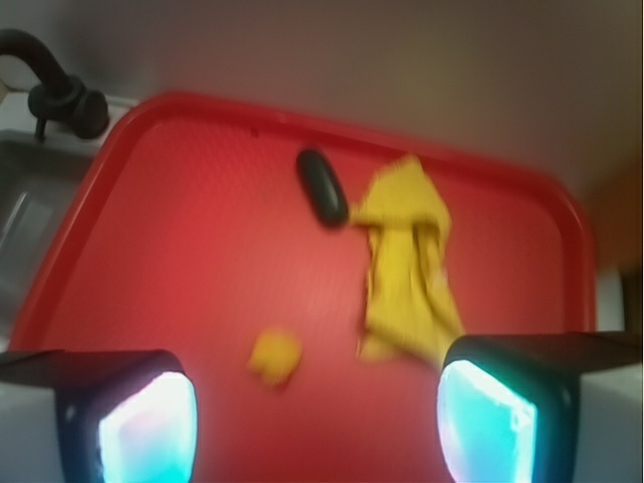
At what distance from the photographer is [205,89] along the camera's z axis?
0.30 m

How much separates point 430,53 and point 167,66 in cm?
22.4

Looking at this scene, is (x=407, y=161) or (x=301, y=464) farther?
(x=407, y=161)

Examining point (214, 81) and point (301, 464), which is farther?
point (214, 81)

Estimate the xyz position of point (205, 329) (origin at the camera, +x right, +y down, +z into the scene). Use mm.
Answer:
(-73, 60, 239)

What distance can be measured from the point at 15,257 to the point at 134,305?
0.12 meters

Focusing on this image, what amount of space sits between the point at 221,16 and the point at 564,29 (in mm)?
239

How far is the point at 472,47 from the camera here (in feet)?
0.72

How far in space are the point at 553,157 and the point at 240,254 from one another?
273 millimetres

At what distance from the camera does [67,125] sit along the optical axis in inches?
11.31

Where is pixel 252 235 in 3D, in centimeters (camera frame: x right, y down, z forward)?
(-4.2, -0.8, 26.2)

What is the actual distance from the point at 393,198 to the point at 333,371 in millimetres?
138

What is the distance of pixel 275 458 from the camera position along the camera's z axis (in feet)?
0.70

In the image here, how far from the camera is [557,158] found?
0.27 metres

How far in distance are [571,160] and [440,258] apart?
146 mm

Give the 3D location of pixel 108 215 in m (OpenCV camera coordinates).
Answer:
(-0.163, -0.025, 0.267)

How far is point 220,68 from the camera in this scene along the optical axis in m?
0.28

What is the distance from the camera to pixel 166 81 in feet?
0.99

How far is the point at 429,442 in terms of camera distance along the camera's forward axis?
8.51 inches

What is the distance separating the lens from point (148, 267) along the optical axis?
0.831 feet
